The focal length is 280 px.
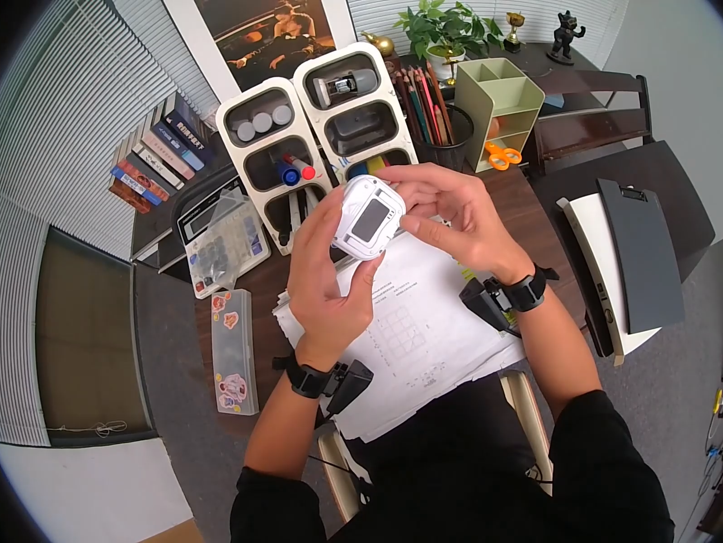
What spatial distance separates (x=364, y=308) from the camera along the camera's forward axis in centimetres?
25.1

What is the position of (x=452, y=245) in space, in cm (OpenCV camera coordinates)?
(7.4, -2.1, 21.8)

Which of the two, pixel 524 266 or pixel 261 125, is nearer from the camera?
pixel 524 266

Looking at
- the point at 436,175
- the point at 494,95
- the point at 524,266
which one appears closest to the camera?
the point at 436,175

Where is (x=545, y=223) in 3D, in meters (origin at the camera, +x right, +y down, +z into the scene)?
(0.274, -0.073, 0.349)

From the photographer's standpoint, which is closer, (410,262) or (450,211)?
(450,211)

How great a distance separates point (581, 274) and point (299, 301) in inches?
21.45

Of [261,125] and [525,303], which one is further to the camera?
[261,125]

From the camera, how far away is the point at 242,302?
15.10 inches

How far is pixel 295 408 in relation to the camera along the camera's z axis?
0.28 m

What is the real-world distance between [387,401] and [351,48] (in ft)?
1.37

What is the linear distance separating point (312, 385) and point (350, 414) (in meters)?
0.09

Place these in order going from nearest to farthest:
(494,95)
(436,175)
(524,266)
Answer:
(436,175) → (524,266) → (494,95)

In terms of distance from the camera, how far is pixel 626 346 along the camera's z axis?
1.052ft

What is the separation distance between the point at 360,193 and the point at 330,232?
47mm

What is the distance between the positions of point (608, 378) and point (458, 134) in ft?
4.14

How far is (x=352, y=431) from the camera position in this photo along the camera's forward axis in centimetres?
31.8

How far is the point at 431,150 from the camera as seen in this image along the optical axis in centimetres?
34.4

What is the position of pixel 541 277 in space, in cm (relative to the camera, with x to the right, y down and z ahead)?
(18.7, 0.7, 24.8)

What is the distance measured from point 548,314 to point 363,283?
19.9 cm

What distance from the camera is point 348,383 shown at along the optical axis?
0.977 ft

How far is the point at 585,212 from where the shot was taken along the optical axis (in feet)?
1.31

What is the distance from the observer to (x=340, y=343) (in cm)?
26.5
